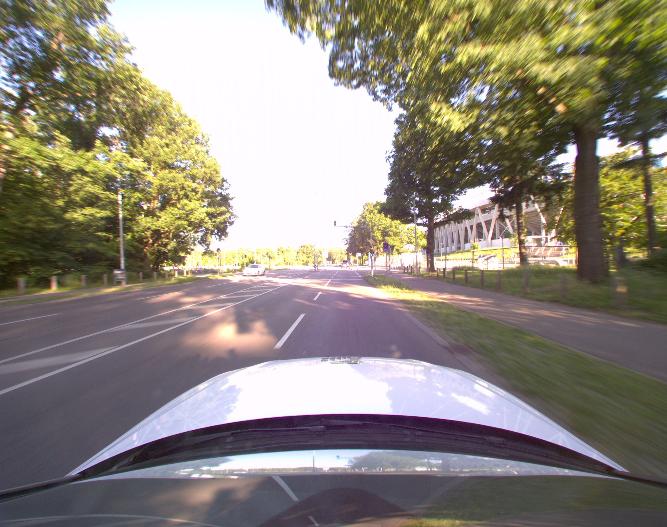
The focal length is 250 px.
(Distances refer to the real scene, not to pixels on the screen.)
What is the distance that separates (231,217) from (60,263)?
49.6 ft

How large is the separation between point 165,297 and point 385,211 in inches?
999

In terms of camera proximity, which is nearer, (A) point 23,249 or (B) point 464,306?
(B) point 464,306

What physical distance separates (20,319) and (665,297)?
17516 mm

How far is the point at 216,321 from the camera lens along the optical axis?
6.61 meters

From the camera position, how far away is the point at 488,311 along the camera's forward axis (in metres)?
7.24

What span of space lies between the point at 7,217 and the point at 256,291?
47.6ft

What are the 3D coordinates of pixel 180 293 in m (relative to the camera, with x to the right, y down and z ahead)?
(-7.96, 1.59, 12.62)

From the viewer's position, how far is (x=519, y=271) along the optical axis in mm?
16608

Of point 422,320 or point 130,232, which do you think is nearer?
point 422,320

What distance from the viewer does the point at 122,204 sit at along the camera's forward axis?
948 inches

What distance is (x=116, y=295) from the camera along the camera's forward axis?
1210cm

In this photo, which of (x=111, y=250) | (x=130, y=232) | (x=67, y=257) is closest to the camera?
(x=67, y=257)

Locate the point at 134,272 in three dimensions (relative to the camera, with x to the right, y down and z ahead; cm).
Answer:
(-1854, 91, 2276)

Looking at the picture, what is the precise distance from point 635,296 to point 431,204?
1926cm

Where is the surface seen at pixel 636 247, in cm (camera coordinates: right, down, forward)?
(1483, -73, 1242)

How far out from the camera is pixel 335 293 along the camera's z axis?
12.4 m

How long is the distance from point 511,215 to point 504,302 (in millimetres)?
20188

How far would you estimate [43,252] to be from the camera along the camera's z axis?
1592 centimetres

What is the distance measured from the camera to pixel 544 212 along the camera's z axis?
25.8 m

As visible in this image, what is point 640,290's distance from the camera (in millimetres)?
7295

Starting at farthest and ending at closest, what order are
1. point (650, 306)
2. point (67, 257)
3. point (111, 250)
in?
point (111, 250) > point (67, 257) > point (650, 306)

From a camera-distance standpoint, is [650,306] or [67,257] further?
[67,257]
